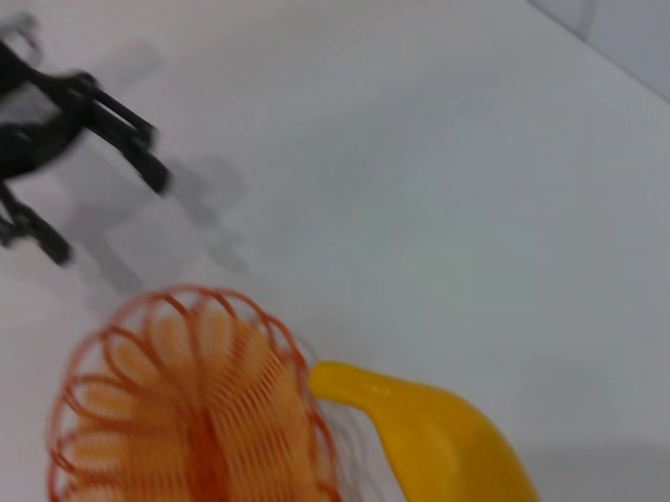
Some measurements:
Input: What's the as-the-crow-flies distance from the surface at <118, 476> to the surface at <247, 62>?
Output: 336 millimetres.
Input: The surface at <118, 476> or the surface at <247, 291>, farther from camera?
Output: The surface at <247, 291>.
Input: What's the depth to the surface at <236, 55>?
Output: 524 millimetres.
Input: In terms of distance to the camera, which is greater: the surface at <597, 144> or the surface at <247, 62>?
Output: The surface at <247, 62>.
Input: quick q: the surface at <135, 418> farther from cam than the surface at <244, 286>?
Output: No.
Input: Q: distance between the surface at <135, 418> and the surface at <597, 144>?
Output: 336 millimetres.
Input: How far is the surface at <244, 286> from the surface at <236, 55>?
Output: 230 millimetres.
